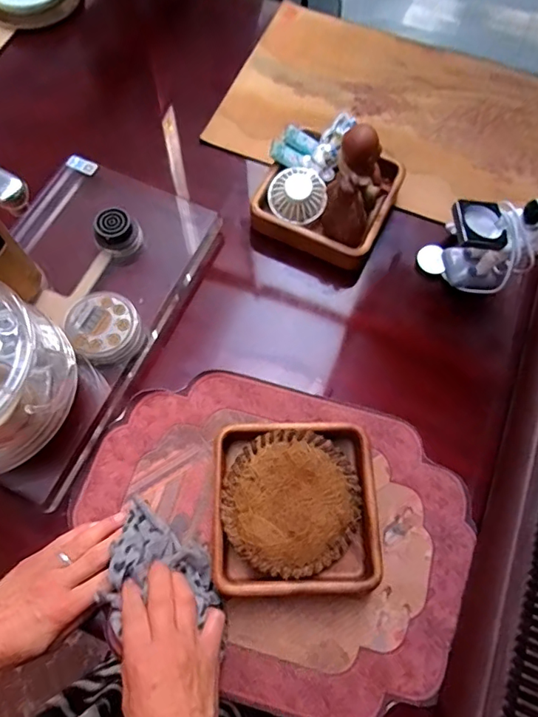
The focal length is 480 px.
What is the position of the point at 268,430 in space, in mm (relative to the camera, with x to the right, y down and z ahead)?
(0, 68, 454)

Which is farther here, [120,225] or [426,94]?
[426,94]

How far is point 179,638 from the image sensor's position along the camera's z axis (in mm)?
372

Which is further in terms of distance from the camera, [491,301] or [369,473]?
[491,301]

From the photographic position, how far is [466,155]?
63.6 cm

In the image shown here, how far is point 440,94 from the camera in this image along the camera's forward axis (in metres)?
0.675

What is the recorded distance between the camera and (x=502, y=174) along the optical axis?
624 millimetres

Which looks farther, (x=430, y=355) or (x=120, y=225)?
(x=430, y=355)

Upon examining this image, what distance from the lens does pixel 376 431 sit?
49.9 centimetres

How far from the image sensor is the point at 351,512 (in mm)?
447

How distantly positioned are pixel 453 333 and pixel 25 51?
754 mm

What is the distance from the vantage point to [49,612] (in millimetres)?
398

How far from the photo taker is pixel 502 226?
0.492 metres

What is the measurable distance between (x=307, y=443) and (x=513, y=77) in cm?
62.5

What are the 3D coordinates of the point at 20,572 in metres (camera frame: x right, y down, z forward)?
(-0.217, 0.187, 0.423)

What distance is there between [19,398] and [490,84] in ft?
2.377

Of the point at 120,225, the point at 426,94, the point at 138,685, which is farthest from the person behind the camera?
the point at 426,94

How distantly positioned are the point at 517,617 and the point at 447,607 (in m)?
0.058

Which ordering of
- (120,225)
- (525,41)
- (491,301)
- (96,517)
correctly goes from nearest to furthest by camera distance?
(96,517) < (120,225) < (491,301) < (525,41)

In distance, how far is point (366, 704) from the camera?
0.413m

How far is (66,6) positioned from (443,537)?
2.916 feet

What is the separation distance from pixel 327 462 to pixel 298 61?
1.902 ft

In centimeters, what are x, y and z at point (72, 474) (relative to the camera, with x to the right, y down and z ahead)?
(-19.3, 11.3, 47.4)
